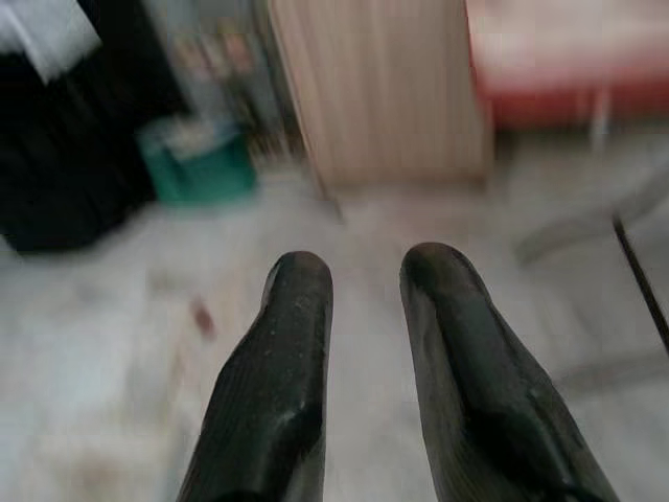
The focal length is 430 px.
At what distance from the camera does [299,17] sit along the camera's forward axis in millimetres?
1136

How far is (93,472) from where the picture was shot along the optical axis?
912mm

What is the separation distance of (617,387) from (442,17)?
3.111 ft

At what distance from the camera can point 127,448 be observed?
0.941m

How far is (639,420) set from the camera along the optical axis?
2.747 feet

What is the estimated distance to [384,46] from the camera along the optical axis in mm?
1145

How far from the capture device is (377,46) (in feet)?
3.770

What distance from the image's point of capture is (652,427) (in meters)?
0.829

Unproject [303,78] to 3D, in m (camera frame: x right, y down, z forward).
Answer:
(-0.102, -0.502, 1.253)

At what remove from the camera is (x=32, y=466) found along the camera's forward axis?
0.945 m

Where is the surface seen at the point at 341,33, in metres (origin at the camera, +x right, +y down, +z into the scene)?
(0.008, -0.581, 1.144)

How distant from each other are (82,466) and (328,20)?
1230 millimetres

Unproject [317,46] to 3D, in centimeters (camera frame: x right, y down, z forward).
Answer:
(-5.9, -56.4, 118.1)

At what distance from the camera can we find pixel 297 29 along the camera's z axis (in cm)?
116.0
